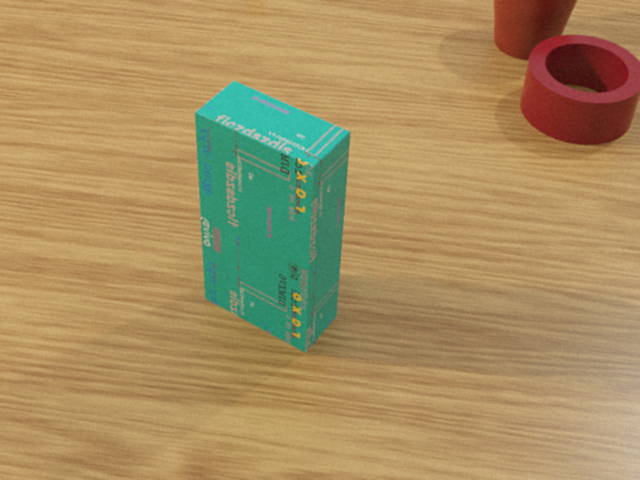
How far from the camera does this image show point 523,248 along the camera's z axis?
0.86 m

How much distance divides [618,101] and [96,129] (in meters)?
0.46

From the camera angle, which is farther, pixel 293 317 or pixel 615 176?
pixel 615 176

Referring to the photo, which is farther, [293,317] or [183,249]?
[183,249]

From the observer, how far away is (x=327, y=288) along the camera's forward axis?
0.76m

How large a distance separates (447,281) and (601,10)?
44.3cm

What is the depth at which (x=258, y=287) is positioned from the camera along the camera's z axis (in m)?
0.76

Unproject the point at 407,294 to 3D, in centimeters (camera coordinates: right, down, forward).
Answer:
(6.8, 4.2, 82.3)

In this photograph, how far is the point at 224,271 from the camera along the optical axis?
0.77 m

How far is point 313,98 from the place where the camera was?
0.99 meters

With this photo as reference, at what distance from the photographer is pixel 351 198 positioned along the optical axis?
89.8 centimetres

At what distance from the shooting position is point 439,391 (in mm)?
758

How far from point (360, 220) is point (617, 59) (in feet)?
0.99

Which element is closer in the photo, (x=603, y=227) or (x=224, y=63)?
(x=603, y=227)

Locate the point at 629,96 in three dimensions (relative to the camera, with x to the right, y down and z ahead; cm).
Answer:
(27.3, -12.7, 93.5)

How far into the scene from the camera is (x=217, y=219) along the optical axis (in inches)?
29.11

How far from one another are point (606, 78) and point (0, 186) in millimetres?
561
